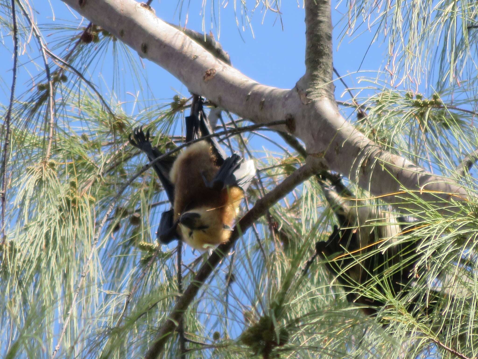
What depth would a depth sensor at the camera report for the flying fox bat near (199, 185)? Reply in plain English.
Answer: Approximately 133.4 centimetres.
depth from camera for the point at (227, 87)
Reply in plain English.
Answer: Close to 98.4 centimetres.
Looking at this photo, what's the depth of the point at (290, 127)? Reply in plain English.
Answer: Approximately 93.5 centimetres.
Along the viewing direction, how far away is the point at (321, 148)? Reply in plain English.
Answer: 90.3 centimetres, roughly.
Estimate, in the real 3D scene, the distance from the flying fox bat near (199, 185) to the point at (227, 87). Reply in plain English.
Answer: The distance is about 37.7 centimetres.
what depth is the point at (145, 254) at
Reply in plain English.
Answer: 116.4 centimetres from the camera.
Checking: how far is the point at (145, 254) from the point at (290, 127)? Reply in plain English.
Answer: Around 35.7 centimetres.
